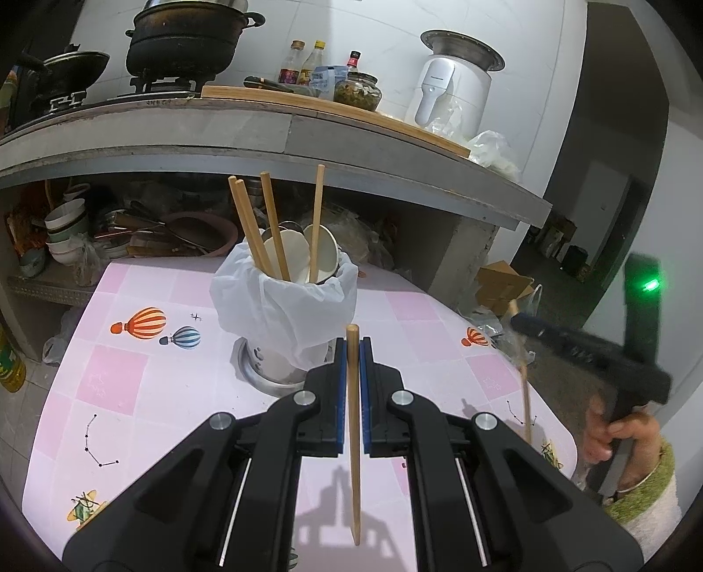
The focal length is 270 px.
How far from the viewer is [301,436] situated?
6.8 centimetres

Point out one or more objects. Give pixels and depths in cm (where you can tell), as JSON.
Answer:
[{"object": "grey concrete counter", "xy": [264, 132], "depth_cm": 30.6}, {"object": "wooden chopstick", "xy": [353, 422]}, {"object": "white appliance", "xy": [452, 82], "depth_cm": 56.6}, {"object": "utensil holder", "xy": [285, 308], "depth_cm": 22.2}]

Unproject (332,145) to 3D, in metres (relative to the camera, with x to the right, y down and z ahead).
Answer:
(-0.029, -0.185, 0.341)

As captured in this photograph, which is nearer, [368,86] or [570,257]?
[368,86]

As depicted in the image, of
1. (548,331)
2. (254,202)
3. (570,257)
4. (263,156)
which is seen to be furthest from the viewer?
(570,257)

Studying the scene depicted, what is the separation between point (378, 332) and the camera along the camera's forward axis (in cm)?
44.9

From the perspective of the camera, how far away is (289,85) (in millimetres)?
508

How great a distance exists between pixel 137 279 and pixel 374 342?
1.385 feet

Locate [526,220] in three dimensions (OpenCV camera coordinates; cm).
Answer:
(39.7, -13.6, 51.7)

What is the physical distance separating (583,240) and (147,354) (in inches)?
206.41

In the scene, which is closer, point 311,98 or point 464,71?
point 311,98

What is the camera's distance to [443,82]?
0.551 metres

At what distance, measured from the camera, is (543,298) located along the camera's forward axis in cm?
229.1

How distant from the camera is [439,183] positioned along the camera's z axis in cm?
41.5

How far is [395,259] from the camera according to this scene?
802mm

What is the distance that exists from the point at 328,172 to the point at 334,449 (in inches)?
15.41

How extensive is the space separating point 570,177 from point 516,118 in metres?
3.691

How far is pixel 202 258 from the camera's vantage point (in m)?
0.458
